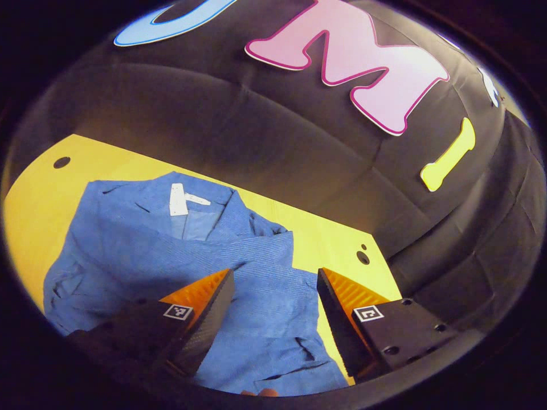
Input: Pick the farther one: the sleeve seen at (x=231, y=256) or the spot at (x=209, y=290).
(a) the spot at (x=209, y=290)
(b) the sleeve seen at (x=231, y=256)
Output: (b) the sleeve seen at (x=231, y=256)
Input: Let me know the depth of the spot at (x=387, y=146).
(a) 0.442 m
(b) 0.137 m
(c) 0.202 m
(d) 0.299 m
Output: (d) 0.299 m
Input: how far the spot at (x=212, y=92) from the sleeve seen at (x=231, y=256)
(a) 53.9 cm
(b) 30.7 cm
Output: (b) 30.7 cm
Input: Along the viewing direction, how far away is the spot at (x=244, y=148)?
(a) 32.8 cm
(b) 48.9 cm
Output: (a) 32.8 cm
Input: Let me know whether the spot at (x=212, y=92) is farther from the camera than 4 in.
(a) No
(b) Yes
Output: (b) Yes
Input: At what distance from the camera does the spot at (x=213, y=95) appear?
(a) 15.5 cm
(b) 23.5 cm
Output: (b) 23.5 cm
